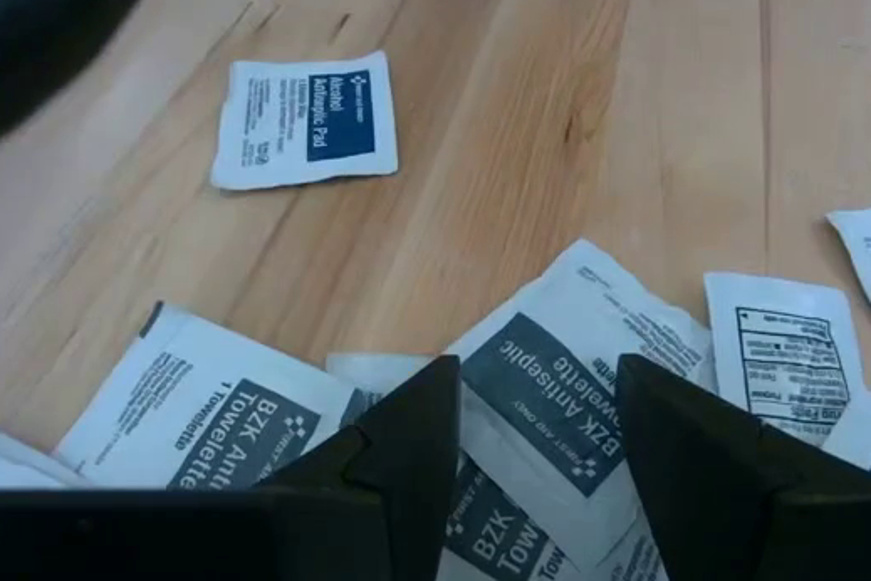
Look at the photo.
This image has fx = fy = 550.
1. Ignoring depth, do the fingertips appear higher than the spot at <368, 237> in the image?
no
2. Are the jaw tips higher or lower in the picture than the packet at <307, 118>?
lower
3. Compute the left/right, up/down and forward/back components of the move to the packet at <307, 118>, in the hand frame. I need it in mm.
64 mm to the left; 48 mm up; 70 mm forward
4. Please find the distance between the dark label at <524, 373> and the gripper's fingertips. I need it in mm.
6 mm
